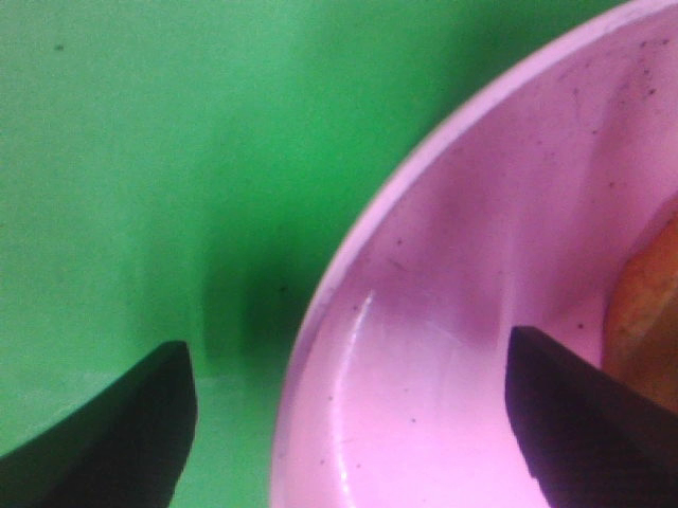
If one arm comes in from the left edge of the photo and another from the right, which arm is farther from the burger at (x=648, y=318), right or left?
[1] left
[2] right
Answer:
1
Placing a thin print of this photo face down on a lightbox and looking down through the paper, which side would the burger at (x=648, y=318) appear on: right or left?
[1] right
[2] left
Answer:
2
